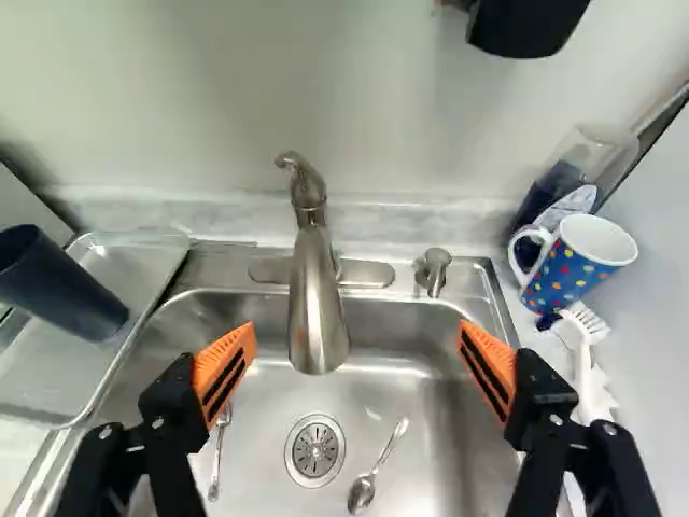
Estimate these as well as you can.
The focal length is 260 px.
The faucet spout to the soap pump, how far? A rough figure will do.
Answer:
273 mm.
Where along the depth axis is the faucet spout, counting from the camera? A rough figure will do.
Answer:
199 mm.
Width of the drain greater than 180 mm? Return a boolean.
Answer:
False
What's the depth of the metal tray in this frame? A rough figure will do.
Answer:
478 mm.
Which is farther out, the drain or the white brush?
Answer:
The drain.
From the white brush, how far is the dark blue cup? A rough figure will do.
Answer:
679 mm.
